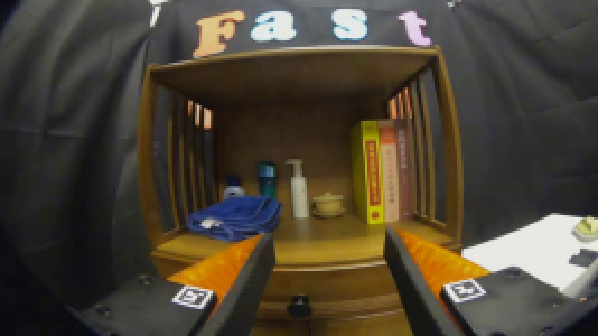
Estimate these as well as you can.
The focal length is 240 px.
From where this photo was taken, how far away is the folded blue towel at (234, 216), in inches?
The depth is 21in.
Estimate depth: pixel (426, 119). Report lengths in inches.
Approximately 19in.
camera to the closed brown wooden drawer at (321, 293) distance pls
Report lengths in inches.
The depth is 15in.
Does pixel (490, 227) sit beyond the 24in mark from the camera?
Yep.
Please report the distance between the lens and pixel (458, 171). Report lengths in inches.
Maybe 14in.
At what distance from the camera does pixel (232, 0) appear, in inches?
49in, roughly.
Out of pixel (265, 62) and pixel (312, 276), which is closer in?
Closer: pixel (312, 276)
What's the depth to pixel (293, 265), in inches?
Somewhere near 15in.
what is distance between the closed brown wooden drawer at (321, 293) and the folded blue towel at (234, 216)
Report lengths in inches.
I get 11in.
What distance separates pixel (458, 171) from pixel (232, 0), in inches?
roughly 70in
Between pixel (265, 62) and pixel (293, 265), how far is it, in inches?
Straight line: 17in.
